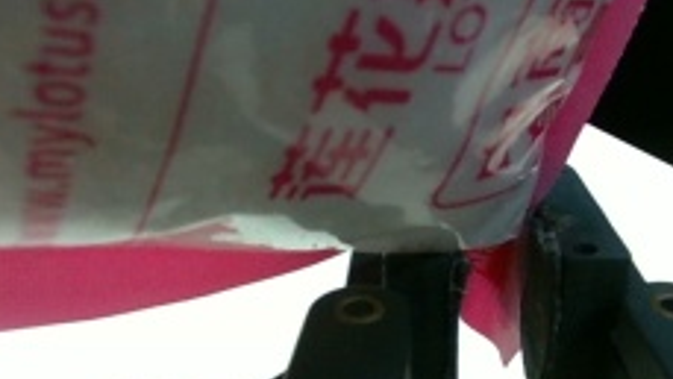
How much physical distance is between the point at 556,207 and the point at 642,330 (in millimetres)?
23

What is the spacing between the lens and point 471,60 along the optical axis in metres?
0.057

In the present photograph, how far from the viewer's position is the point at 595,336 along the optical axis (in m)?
0.072

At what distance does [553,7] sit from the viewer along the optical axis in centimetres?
5.7

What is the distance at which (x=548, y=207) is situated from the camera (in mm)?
82

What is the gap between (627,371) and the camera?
2.60 inches

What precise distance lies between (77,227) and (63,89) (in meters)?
0.015

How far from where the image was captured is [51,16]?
44 millimetres

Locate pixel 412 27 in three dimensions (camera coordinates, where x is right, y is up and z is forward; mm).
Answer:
(6, 13, 52)

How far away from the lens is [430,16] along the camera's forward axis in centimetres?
5.1

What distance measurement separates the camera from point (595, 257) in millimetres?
69

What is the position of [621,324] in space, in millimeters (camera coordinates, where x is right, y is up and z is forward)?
(32, -15, 68)

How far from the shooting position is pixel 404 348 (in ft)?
0.208

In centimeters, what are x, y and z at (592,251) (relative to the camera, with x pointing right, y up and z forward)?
(3.0, -0.7, 7.1)
